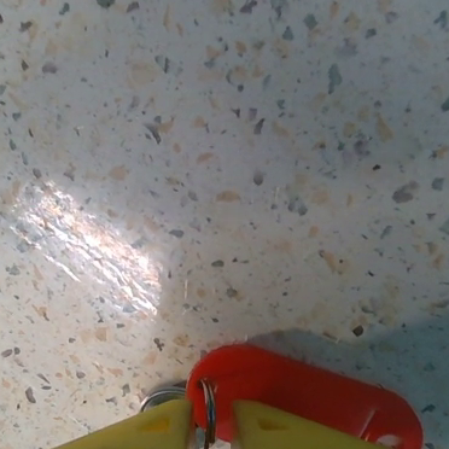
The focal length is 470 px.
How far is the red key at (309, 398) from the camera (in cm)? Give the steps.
Real size ≈ 4.5 cm
Opposite edges: (186, 388), (411, 407)
Size in the image = sqrt((411 - 186)^2 + (407 - 388)^2) = 226 px
Depth = focal length * real size / size in the image = 470 * 4.5 / 226 = 9.4 cm
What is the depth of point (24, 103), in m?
0.09
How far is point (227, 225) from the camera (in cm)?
9.0
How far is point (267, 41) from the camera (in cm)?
7.9
